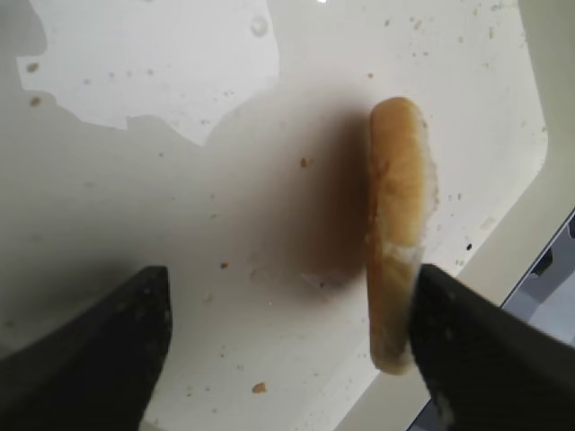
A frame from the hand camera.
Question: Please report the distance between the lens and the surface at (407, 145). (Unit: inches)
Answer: ~4.8 in.

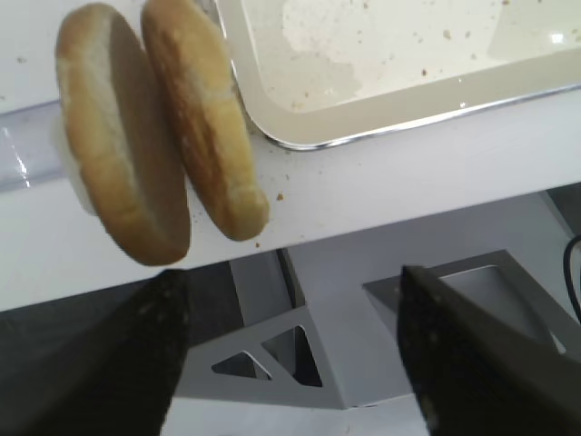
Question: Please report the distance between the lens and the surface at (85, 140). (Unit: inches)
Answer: ~4.5 in.

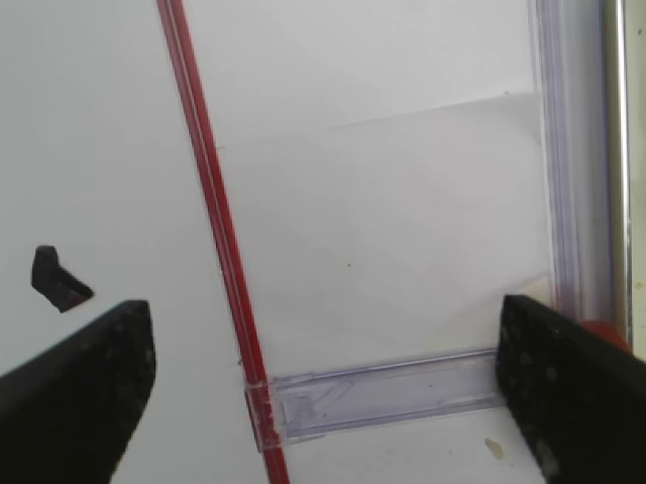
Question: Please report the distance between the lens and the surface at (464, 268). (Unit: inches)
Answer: ~9.9 in.

